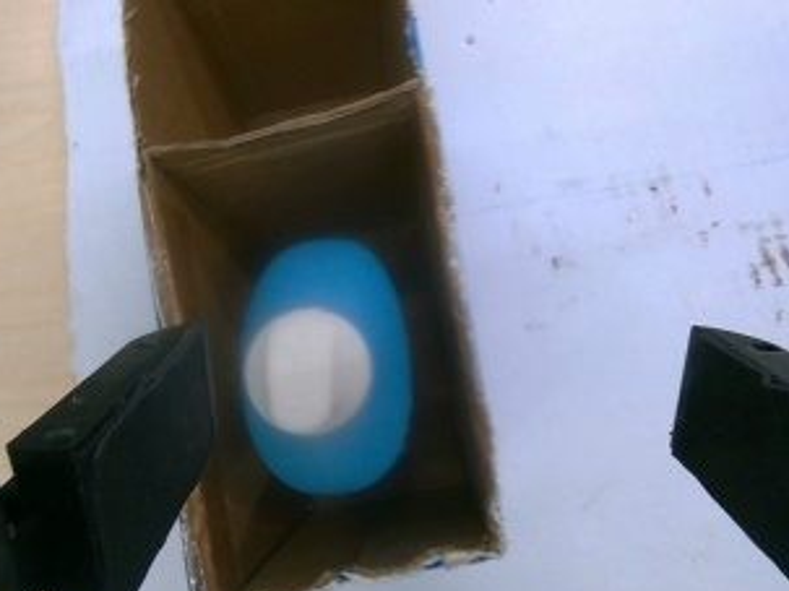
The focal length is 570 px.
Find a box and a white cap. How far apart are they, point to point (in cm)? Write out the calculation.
Box: at (287, 136), depth ~ 19.2 cm
White cap: at (305, 368), depth ~ 13.9 cm
Gap in the image plane ~ 7.5 cm
Depth gap = 19.2 - 13.9 = 5.3 cm
Distance = sqrt(gap in the image plane**2 + depth gap**2) = sqrt(7.5**2 + 5.3**2) = 9.2 cm
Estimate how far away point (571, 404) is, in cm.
32.7
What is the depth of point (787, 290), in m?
0.327
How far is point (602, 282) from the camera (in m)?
0.335
